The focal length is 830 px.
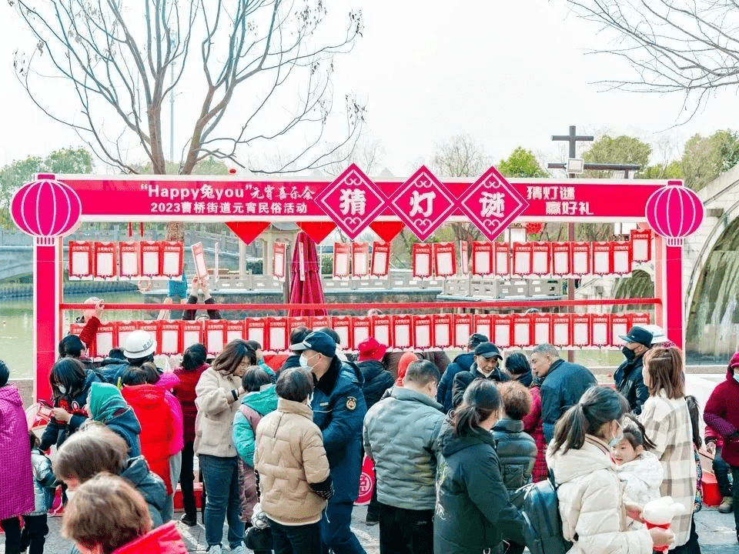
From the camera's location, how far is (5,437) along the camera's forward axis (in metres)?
4.26

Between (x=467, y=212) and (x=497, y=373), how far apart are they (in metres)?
2.53

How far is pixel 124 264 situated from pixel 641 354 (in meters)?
4.51

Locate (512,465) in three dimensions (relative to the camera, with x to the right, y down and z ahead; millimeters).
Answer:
(631, 831, 3679)

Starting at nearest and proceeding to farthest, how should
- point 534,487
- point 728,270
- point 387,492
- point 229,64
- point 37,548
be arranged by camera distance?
point 534,487, point 387,492, point 37,548, point 229,64, point 728,270

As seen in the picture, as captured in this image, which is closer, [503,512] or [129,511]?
[129,511]

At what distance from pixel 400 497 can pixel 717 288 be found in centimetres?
2676

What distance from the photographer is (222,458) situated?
16.1 ft

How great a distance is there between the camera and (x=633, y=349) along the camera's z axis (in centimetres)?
487

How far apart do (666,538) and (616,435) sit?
1.17ft

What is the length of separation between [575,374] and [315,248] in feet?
11.8

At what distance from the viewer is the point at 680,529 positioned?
3.64m

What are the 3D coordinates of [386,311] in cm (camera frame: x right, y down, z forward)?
(48, 95, 2308)

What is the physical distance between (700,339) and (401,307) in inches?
951

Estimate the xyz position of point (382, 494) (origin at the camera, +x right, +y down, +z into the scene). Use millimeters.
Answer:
(61, 988, 3785)

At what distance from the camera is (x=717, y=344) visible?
2910 cm

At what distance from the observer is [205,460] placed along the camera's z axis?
4.93 meters

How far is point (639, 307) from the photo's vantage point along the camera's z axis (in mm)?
32024

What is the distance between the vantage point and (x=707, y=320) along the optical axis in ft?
94.2

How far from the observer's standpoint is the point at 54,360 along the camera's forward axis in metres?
6.65

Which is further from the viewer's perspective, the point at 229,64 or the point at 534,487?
the point at 229,64

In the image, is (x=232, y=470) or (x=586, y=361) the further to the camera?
(x=586, y=361)

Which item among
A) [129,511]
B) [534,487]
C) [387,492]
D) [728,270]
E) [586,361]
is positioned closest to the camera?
[129,511]
